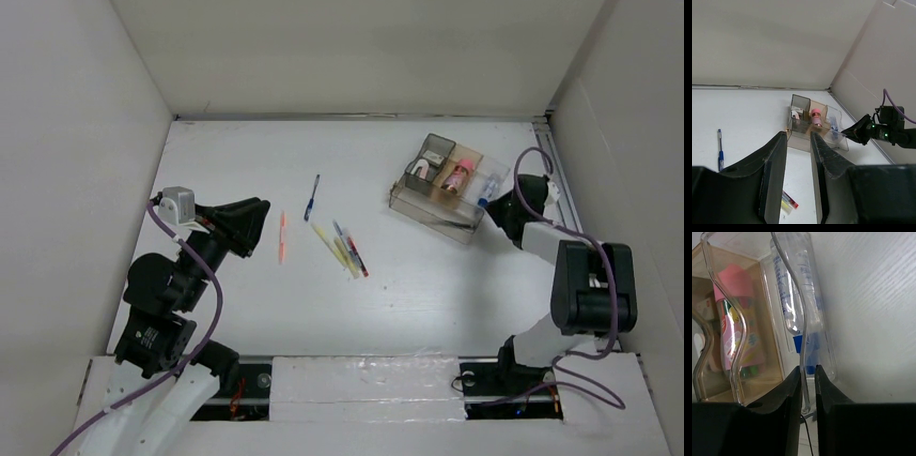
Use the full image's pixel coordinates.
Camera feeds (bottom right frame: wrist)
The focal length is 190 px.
Operator: For this photo, is the pink-capped bottle at (736, 325) or the blue cap at (798, 344) closer to the camera?
[A] the pink-capped bottle [B] the blue cap
Robot: [B]
Operator: What depth does the camera see pixel (794, 281) at?
[A] 16.1 cm [B] 27.4 cm
Robot: [A]
Operator: Can you tell how much farther the camera is from pixel (840, 355) than from pixel (882, 333)?
[A] 2.7 cm [B] 4.7 cm
Robot: [A]
